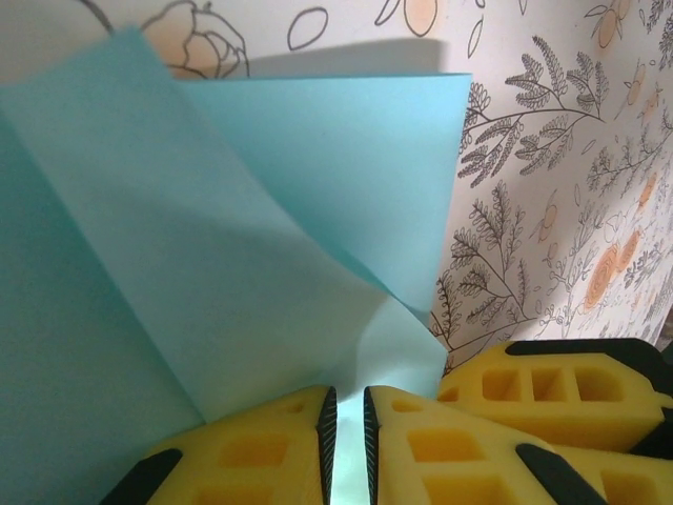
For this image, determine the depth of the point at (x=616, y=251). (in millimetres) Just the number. 226
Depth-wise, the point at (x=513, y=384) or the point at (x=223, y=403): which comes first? point at (x=223, y=403)
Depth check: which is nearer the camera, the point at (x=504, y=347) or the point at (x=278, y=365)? point at (x=278, y=365)
